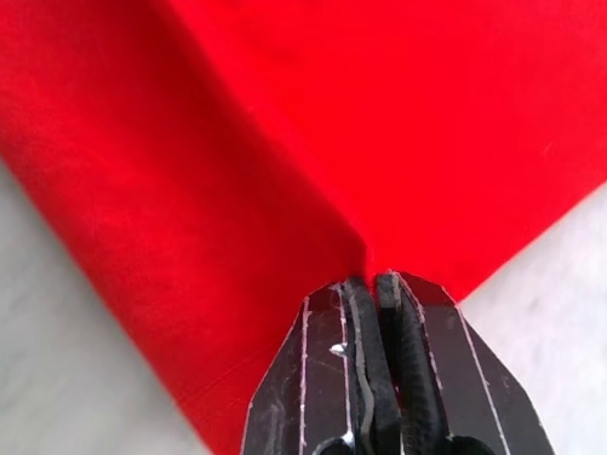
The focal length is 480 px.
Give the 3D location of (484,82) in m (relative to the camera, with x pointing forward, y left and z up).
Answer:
(0.137, -0.053, 0.042)

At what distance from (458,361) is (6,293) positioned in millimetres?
100

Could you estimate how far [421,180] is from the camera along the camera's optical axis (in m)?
0.125

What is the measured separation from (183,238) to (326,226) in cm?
3.2

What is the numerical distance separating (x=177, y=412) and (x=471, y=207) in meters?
0.092

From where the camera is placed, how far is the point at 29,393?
4.20 inches

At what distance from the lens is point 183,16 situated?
112 mm

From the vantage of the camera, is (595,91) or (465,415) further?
(595,91)

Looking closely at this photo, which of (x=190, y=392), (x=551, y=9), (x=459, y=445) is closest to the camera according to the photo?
(x=459, y=445)

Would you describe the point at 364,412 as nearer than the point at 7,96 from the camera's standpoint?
Yes

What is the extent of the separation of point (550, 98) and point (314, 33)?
0.254 ft

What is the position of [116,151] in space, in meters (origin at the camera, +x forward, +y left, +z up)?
(0.111, 0.043, 0.017)

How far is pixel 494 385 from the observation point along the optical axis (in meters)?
0.062

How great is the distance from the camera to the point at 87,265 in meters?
0.107

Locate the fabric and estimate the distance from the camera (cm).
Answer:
[356, 243], 10.9 cm

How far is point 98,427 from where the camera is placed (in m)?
0.107

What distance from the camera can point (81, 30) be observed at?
0.114 m

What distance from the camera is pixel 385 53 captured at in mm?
129
